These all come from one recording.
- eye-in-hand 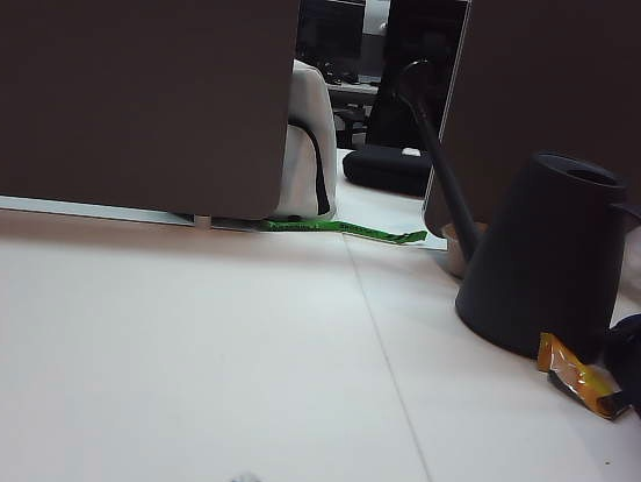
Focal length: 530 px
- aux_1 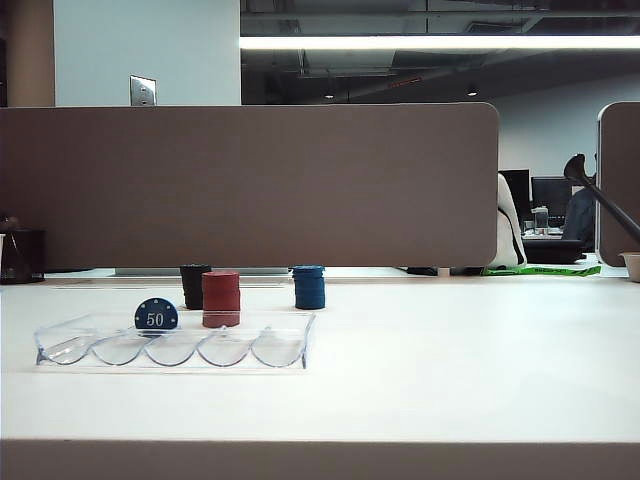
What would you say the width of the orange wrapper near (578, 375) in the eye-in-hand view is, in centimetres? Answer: 3 cm, roughly.
